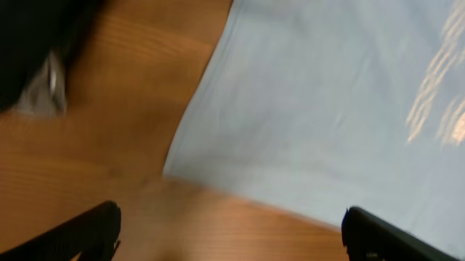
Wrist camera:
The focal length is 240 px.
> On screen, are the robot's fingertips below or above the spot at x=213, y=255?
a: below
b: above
b: above
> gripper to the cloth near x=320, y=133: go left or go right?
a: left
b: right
b: right
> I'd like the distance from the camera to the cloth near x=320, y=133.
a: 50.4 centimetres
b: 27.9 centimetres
b: 27.9 centimetres
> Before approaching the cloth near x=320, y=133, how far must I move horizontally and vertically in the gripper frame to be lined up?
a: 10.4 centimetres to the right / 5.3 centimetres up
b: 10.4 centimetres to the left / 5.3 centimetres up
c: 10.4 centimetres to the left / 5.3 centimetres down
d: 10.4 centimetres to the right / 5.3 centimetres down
d: 10.4 centimetres to the right / 5.3 centimetres down
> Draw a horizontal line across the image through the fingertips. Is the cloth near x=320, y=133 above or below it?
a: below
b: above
b: above
